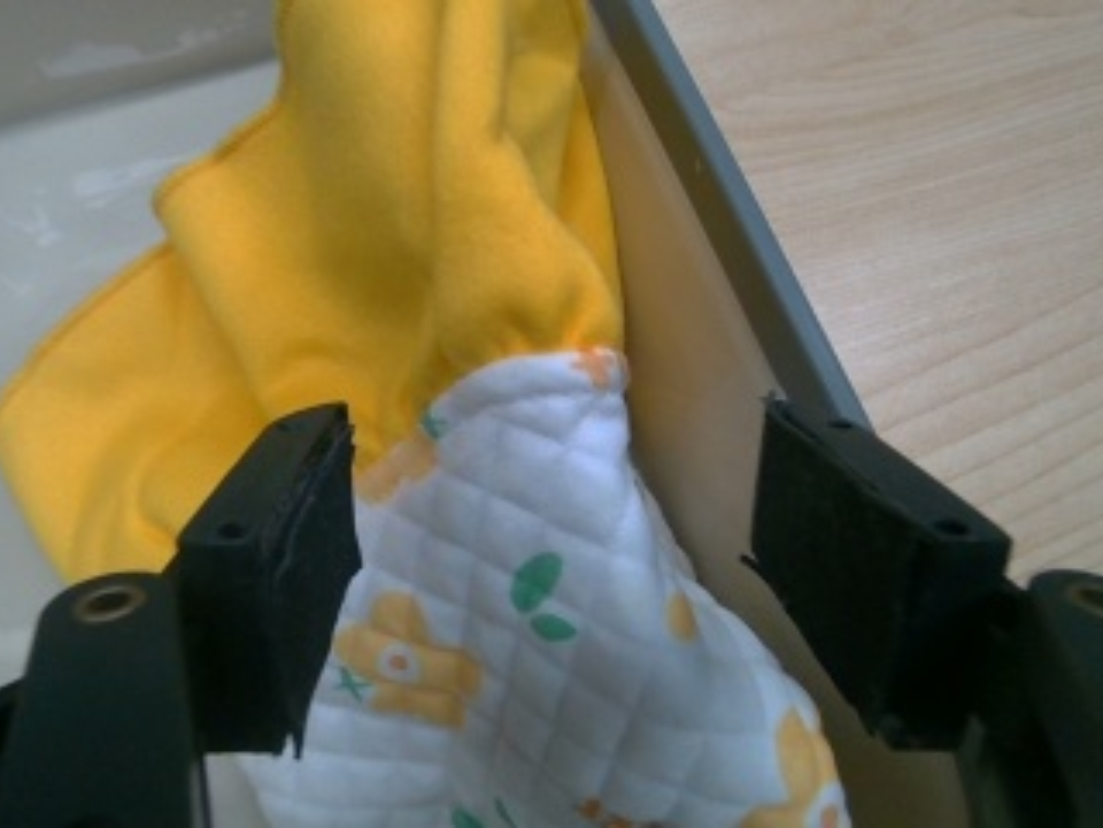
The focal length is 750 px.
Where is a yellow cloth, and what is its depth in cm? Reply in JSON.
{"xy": [384, 253], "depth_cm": 12.8}
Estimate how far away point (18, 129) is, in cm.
21.8
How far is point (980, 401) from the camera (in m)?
0.212
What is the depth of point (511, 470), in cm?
11.2
